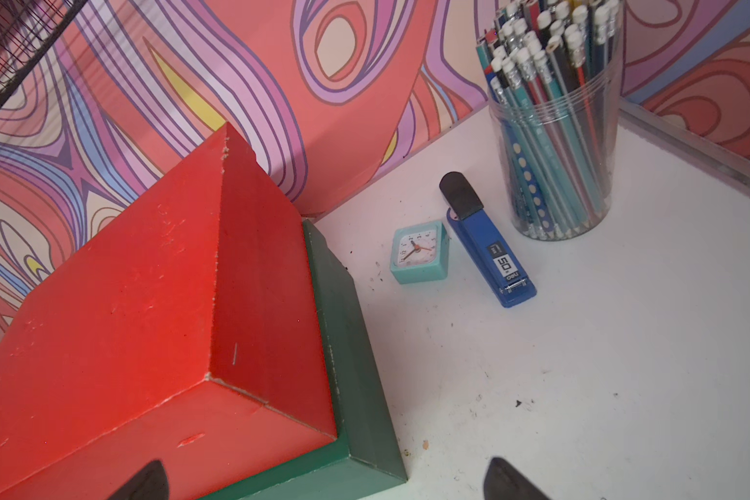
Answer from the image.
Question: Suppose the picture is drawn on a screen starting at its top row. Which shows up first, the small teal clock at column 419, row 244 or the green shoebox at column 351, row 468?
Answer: The small teal clock.

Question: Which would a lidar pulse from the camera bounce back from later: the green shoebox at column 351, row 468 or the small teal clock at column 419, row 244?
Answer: The small teal clock.

